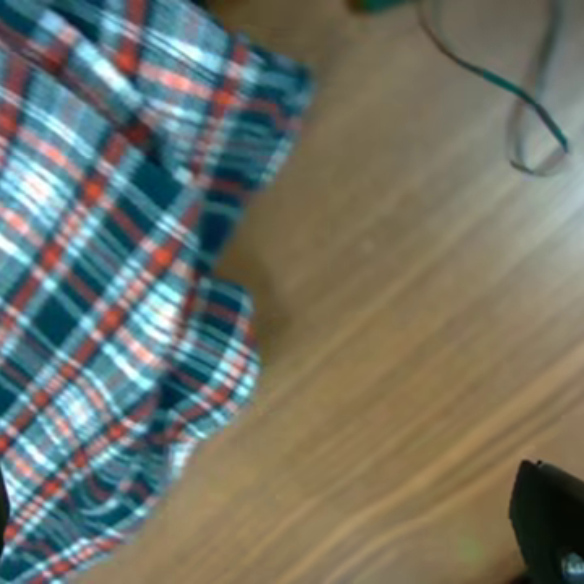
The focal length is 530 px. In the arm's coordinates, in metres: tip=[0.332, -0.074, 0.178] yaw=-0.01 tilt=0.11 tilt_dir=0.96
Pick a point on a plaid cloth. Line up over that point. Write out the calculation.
Plaid cloth: at (60, 130)
Going straight down, the gripper lands at: (250, 237)
Gap right in the picture ~ -0.068 m
Gap up in the picture ~ 0.056 m
Picture right, in the arm's axes = (cos(yaw), sin(yaw)) = (cos(-0.01), sin(-0.01)) = (1.000, -0.010)
Picture up, in the arm's axes = (-sin(yaw), cos(yaw)) = (0.010, 1.000)
Move = gap right * picture right + gap up * picture up = -0.068 * (1.000, -0.010) + 0.056 * (0.010, 1.000) = (-0.067, 0.057) m
Target = tip + move = (0.332, -0.074) + (-0.067, 0.057) = (0.265, -0.017) m
Length of the move = sqrt((-0.067)**2 + 0.057**2) = 0.088 m
Lined up to begin with (within 0.02 m)? 0.088 >= 0.02, so no
